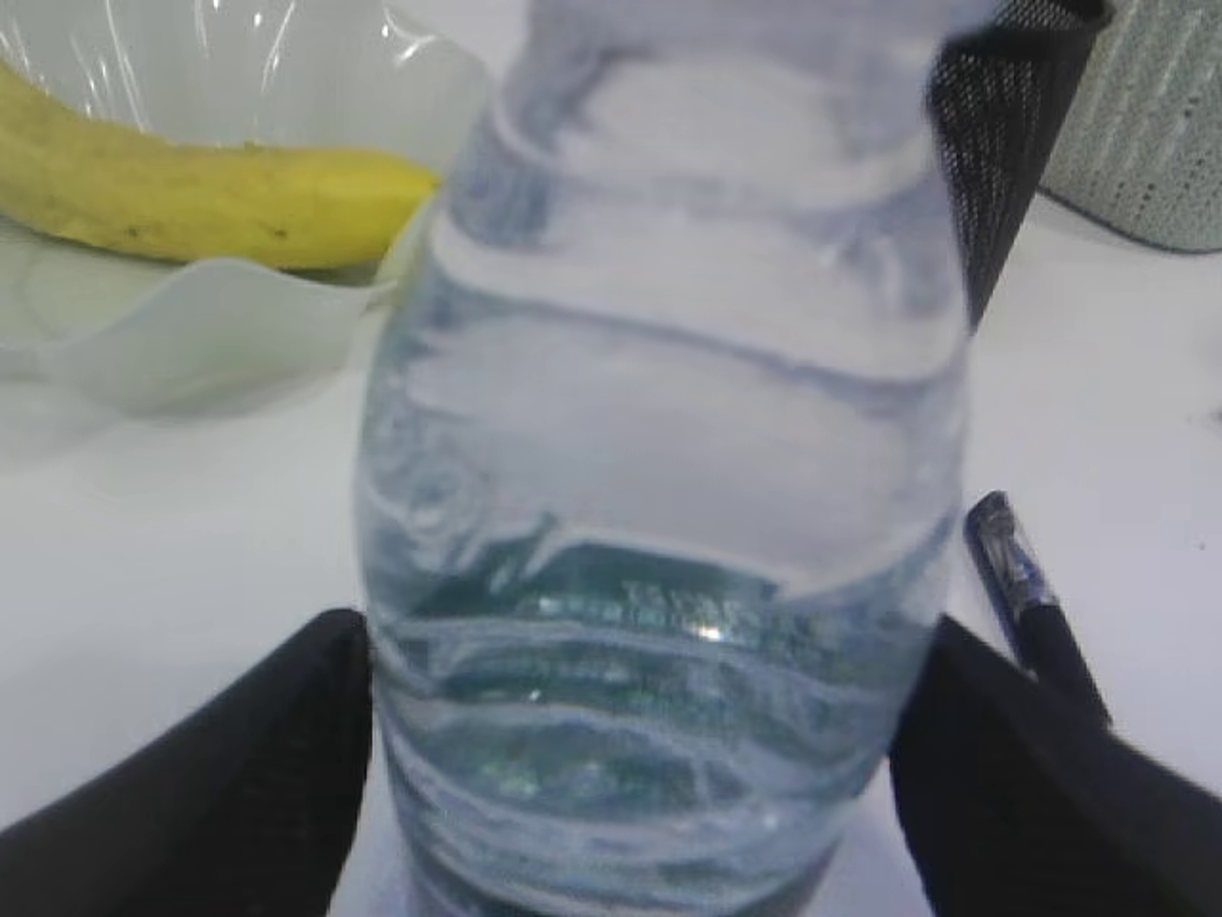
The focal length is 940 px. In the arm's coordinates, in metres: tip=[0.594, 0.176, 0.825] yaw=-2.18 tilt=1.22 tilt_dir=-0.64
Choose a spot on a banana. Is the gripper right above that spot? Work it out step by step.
Banana: at (83, 180)
Going straight down, the gripper lands at: (579, 913)
Offset right in the picture: about -0.163 m
Offset up in the picture: about 0.196 m
Picture right, in the arm's axes = (cos(yaw), sin(yaw)) = (cos(-2.18), sin(-2.18)) = (-0.572, -0.820)
Picture up, in the arm's axes = (-sin(yaw), cos(yaw)) = (0.820, -0.572)
Move = offset right * picture right + offset up * picture up = -0.163 * (-0.572, -0.820) + 0.196 * (0.820, -0.572) = (0.254, 0.022) m
Goal = tip + move = (0.594, 0.176) + (0.254, 0.022) = (0.848, 0.198) m
Length of the move = sqrt(0.254^2 + 0.022^2) = 0.255 m
Lined up (within 0.02 m)? 0.255 >= 0.02, so no
